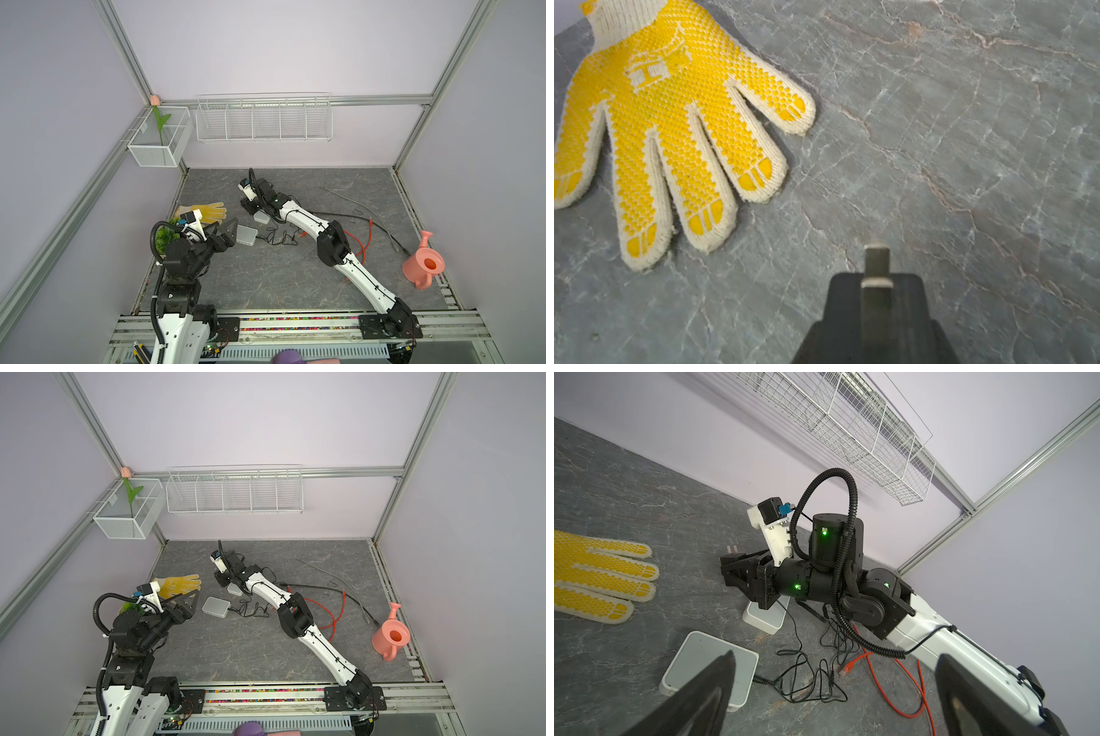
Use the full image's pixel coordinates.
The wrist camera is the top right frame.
Operator: To get my fingers lined up with the yellow dotted glove at (668, 113), which way and how far do I move sideways? Don't use digits.
Robot: thirteen centimetres left
Operator: Seen from my wrist camera, is the yellow dotted glove at (668, 113) above or below my line, and how far? Don't use digits.
Robot: two centimetres up
Operator: If the end effector travels 9 centimetres straight along where it's pointed, does it stop short of the yellow dotted glove at (668, 113)?
Robot: yes
